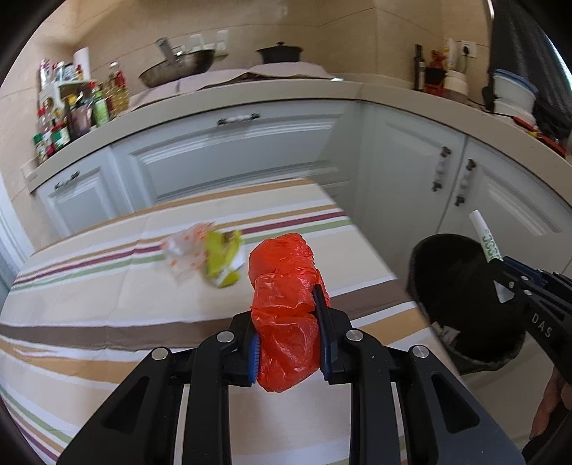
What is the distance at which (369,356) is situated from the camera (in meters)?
0.066

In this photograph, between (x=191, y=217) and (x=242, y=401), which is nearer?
(x=242, y=401)

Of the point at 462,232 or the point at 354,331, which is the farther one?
the point at 462,232

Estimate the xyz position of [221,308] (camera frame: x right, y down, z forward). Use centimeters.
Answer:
(-6.2, 6.2, 18.6)

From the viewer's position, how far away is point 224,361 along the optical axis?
2.68 inches

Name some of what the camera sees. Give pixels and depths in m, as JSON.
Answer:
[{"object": "crumpled orange plastic bag", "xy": [286, 286], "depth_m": 0.107}, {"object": "black bin", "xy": [461, 283], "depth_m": 0.359}, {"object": "counter", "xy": [250, 97], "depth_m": 0.495}, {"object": "striped tablecloth", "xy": [107, 293], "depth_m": 0.192}]

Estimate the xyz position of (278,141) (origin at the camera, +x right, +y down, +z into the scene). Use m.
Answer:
(-0.033, -0.303, 0.625)

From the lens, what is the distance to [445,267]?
378 millimetres

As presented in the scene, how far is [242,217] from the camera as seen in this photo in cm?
29.5

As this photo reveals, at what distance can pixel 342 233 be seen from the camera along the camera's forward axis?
10.22 inches

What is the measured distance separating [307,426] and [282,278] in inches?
4.23

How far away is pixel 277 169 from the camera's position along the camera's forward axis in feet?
2.254

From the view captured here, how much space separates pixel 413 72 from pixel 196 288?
40.77 inches

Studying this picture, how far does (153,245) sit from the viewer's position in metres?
0.259

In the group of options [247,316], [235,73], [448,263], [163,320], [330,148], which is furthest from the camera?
[330,148]

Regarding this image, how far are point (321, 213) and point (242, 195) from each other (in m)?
0.134

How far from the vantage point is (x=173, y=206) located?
333 millimetres

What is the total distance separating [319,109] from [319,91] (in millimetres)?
64
